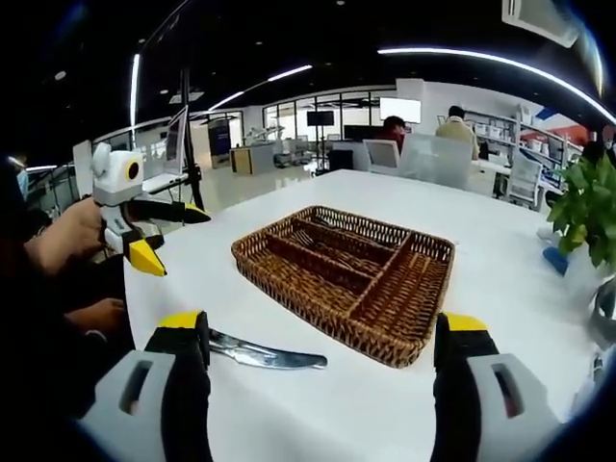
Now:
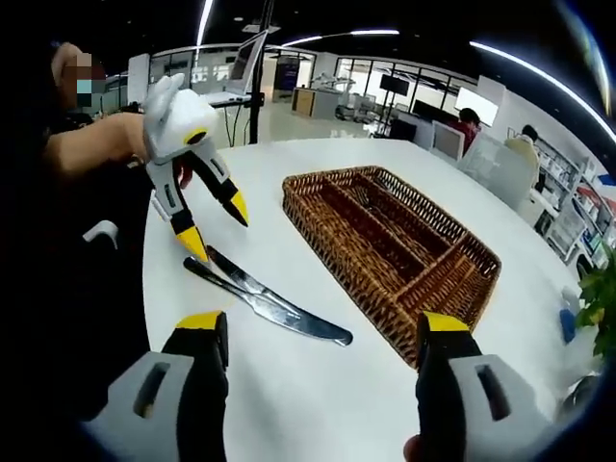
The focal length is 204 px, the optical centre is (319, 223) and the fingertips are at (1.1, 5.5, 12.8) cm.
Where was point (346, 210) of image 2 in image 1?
[292, 255]
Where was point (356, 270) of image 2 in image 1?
[309, 303]
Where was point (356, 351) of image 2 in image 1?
[333, 370]
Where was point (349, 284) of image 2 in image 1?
[309, 316]
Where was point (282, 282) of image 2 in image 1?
[254, 333]
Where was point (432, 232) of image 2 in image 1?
[374, 246]
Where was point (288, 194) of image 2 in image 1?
[237, 257]
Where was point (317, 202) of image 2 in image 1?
[267, 256]
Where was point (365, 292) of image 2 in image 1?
[323, 318]
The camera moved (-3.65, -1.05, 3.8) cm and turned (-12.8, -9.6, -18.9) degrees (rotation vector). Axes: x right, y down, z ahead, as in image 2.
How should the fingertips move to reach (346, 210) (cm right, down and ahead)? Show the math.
Match in image 1: (292, 255)
Lens distortion: too large to triangulate
Depth by eye: about 33.8 cm
Right of the camera: about 4.7 cm
Down from the camera: about -2.3 cm
Offset = (right, down, depth) - fingertips = (4.7, -2.3, 33.8) - (1.1, 5.5, 12.8) = (3.6, -7.8, 21.0) cm
If I closed now, would that point be between the fingertips? no
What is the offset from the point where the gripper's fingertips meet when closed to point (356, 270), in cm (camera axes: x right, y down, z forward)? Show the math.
Match in image 1: (309, 303)
Lens distortion: too large to triangulate
Depth by eye: about 22.0 cm
Right of the camera: about 4.2 cm
Down from the camera: about 5.3 cm
Offset = (right, down, depth) - fingertips = (4.2, 5.3, 22.0) - (1.1, 5.5, 12.8) = (3.1, -0.2, 9.2) cm
If I closed now, would that point be between the fingertips? no
